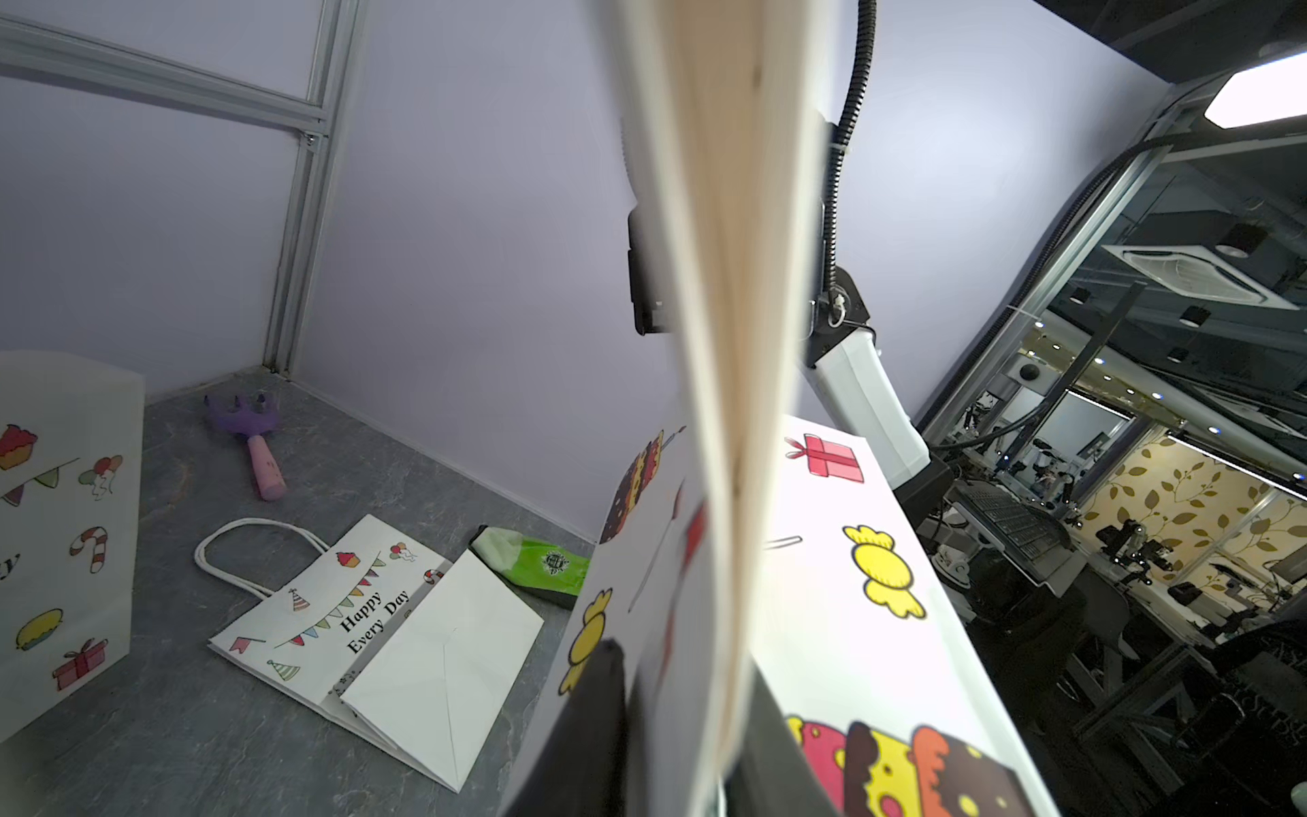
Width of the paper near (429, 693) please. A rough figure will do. 0.14 m.
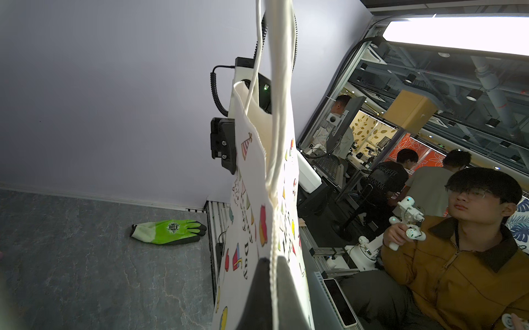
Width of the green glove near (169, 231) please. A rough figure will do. 0.08 m.
